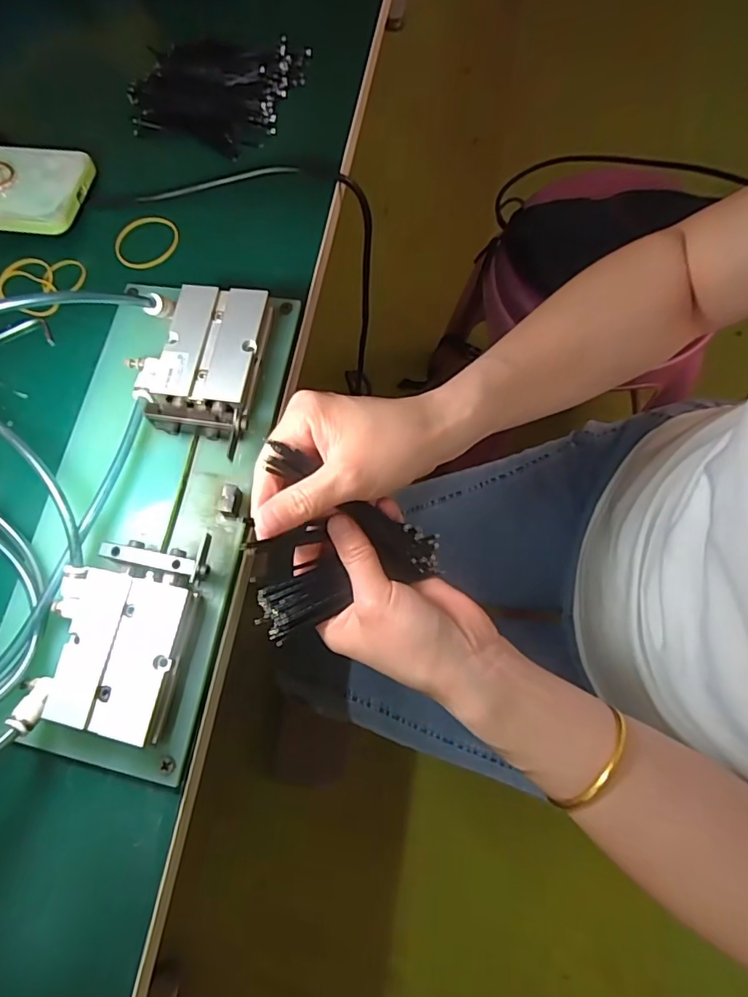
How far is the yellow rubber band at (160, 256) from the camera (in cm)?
37.2
